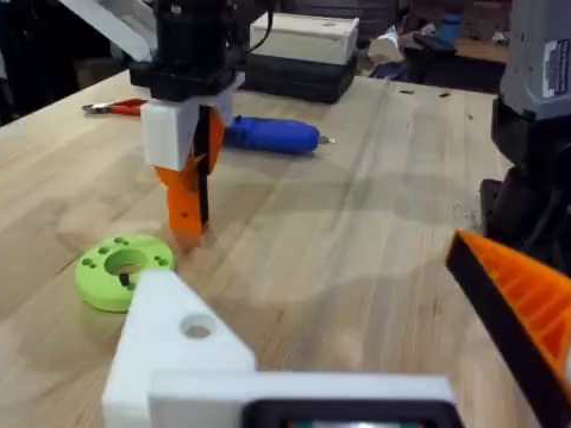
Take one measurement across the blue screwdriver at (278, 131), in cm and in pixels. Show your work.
Actual size ≈ 4.4 cm
Endpoints: (277, 151), (279, 119)
Size in the image = √((279 − 277)² + (151 − 119)²) = 32 px
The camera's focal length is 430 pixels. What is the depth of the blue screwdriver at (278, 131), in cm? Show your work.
Distance from the camera = focal length × actual size ÷ size in the image = 430 × 4.4 ÷ 32 = 59.1 cm
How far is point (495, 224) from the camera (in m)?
0.458
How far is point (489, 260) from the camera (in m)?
0.189
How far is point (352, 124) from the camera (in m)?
0.716
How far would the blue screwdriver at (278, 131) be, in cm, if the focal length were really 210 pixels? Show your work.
Distance from the camera = focal length × actual size ÷ size in the image = 210 × 4.4 ÷ 32 = 28.9 cm
